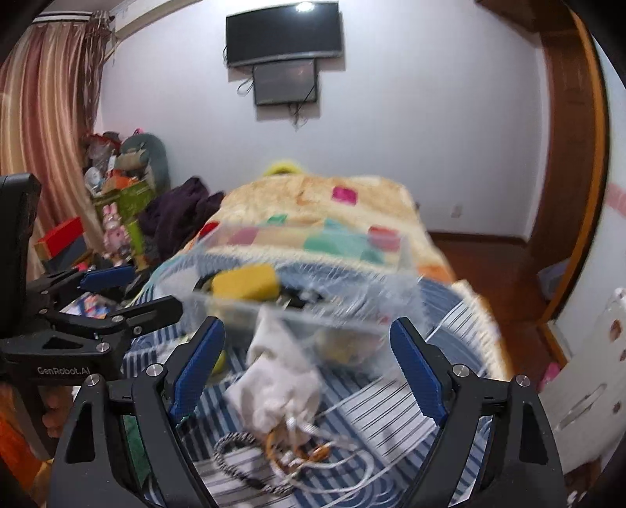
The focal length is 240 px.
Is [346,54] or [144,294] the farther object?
[346,54]

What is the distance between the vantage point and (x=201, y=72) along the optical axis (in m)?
1.168

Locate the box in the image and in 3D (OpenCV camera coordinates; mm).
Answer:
(391, 266), at (117, 8, 316)

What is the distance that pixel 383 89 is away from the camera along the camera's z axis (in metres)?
1.167

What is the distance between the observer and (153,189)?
1.439 metres

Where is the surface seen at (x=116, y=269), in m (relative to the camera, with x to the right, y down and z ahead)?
(-0.175, 0.009, 0.174)

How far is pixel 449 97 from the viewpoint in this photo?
110.7 cm

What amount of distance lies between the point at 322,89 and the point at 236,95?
557 millimetres

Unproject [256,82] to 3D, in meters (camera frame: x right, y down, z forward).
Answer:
(-0.295, -1.079, 1.156)

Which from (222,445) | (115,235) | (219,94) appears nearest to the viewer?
(222,445)

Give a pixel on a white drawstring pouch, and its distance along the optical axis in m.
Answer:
[280,387], 0.130 m

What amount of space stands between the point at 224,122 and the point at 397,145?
1.150m

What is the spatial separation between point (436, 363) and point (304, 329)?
0.117m

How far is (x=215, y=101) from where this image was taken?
1.286 metres

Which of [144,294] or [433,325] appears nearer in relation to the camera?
[433,325]

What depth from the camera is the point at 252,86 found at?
4.037 feet

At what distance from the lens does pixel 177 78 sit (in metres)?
1.178

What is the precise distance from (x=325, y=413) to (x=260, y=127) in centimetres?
158.8

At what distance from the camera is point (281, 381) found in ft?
0.438
